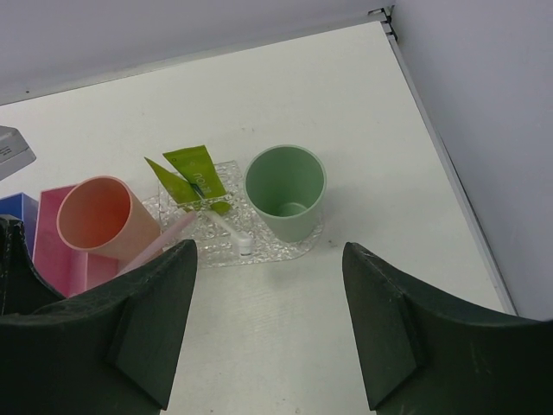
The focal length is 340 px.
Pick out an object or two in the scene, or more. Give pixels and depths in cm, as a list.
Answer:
- tray (285, 248): 46.4 cm
- pink cup (97, 219): 42.0 cm

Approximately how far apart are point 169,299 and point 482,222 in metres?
0.481

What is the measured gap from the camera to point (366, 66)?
565 mm

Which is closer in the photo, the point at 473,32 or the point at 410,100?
the point at 473,32

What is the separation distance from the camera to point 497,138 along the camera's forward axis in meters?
0.414

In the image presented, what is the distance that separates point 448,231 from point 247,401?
13.09 inches

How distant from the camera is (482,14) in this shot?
15.65 inches

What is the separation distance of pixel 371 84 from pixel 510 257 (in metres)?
0.323

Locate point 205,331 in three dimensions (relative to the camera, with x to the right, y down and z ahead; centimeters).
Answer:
(-8.9, 16.1, 43.5)

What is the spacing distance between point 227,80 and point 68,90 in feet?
0.993

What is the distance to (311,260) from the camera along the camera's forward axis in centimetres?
45.5

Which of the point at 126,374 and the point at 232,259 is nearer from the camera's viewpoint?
the point at 126,374

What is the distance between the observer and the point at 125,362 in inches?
3.11

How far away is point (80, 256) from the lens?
1.603 feet

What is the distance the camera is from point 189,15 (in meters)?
0.572

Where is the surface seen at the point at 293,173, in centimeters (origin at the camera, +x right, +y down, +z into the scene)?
(2.3, -4.0, 41.5)

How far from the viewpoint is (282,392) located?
400mm

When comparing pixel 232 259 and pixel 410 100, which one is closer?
pixel 232 259
